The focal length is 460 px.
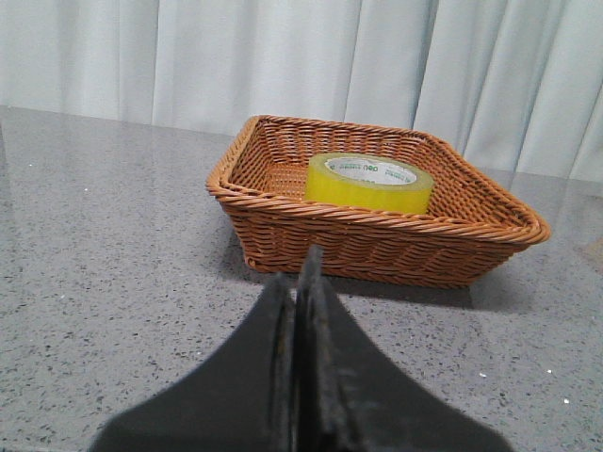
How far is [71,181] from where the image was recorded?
480 millimetres

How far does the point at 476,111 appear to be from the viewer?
2.511ft

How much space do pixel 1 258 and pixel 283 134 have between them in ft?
1.183

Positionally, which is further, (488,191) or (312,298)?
(488,191)

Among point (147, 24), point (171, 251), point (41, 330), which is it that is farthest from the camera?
point (147, 24)

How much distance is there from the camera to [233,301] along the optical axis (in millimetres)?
303

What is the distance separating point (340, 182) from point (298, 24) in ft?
1.447

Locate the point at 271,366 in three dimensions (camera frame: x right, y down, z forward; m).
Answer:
(-0.005, 0.026, 0.075)

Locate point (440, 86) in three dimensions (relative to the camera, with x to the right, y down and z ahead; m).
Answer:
(0.221, -0.190, 0.742)

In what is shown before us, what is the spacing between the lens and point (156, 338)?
0.259 m

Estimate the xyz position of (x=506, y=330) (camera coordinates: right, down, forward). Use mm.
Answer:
(137, 84, 312)

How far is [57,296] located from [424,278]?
0.247 m

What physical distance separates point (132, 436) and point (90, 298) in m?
0.262

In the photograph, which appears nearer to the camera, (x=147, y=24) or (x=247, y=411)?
(x=247, y=411)

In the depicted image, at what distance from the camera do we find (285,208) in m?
0.293

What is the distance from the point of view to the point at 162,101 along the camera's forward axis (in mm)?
760

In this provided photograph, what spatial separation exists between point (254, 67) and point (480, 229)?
1.772ft

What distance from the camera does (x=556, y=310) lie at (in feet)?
1.141

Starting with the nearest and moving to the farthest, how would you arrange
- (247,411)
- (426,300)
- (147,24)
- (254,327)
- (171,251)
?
(247,411) → (254,327) → (426,300) → (171,251) → (147,24)

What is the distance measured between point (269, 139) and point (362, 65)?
0.236 meters

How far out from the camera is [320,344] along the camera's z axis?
8.4 centimetres

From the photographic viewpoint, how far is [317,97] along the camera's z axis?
75.8cm

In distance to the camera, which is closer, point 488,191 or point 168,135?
point 488,191
